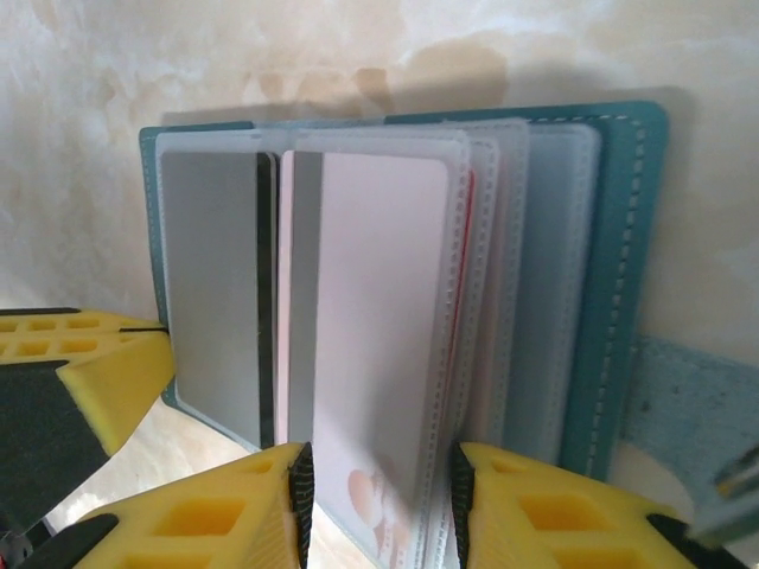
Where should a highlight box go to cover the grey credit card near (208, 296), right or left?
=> left
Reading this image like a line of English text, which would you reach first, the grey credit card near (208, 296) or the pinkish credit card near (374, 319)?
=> the grey credit card
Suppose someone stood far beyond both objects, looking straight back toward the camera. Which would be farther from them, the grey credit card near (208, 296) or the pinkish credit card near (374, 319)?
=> the pinkish credit card
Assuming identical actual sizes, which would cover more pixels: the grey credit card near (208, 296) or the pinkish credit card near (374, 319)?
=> the pinkish credit card
